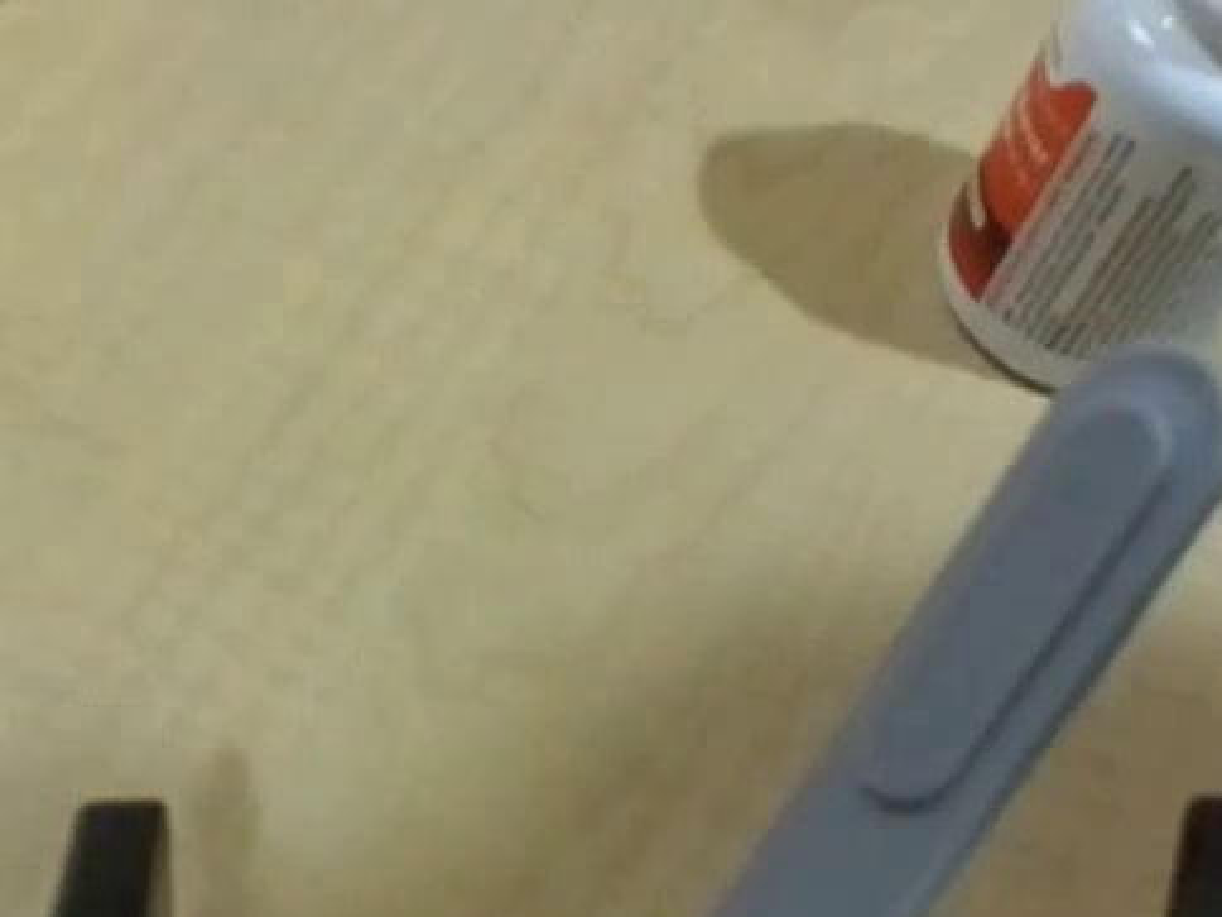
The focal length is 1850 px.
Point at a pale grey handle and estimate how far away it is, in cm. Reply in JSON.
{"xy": [1124, 468], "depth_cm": 16.8}
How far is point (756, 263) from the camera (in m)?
0.34
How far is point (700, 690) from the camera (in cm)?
29.5
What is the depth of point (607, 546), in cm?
30.6
